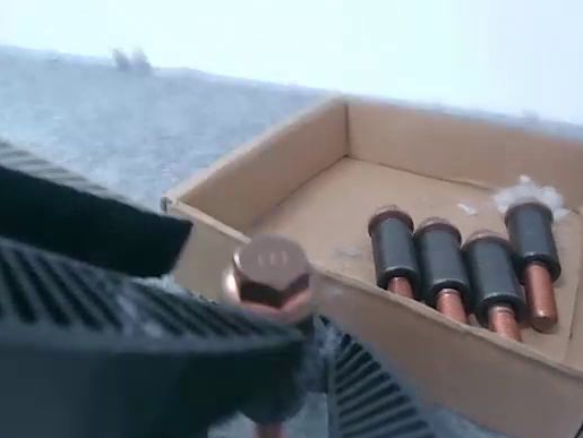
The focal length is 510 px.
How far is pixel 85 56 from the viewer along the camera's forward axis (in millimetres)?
496

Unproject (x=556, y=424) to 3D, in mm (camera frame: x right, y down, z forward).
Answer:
(75, 58, 144)

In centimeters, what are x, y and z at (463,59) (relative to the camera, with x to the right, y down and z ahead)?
(12.2, -11.4, 36.2)

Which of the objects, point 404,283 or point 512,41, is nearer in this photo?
point 404,283

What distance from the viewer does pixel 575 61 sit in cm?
33.6

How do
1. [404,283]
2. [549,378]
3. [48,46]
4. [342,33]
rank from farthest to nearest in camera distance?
1. [48,46]
2. [342,33]
3. [404,283]
4. [549,378]

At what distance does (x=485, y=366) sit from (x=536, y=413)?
1.9 centimetres

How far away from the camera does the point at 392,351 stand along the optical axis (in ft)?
0.559

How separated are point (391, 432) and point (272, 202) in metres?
0.194

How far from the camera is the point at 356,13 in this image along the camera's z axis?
374 mm

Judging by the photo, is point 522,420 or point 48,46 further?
point 48,46

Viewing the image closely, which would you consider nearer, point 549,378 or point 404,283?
point 549,378

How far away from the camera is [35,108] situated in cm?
39.3

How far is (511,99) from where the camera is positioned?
36.2 cm

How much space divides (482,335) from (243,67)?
34.3cm

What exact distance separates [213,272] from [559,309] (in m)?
0.140

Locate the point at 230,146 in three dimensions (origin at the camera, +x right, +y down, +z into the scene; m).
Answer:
(-0.040, -0.047, 0.330)

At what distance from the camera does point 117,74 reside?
463mm

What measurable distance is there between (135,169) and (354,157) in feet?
0.442

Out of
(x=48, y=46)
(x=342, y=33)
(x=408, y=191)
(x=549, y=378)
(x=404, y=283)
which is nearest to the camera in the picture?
(x=549, y=378)

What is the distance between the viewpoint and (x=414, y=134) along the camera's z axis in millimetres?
294

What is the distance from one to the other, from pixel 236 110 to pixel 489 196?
0.199 m

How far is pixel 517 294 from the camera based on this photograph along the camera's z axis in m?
0.194
